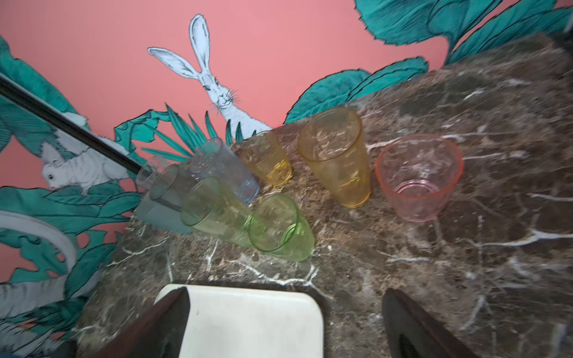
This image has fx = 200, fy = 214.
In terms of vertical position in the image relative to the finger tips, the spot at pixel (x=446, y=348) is further down.
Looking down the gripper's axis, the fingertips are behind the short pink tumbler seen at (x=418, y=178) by 22.0 cm.
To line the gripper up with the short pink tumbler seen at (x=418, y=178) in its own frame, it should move 20.6 cm right and 4.2 cm down.
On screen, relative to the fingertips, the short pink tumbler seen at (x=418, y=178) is higher.
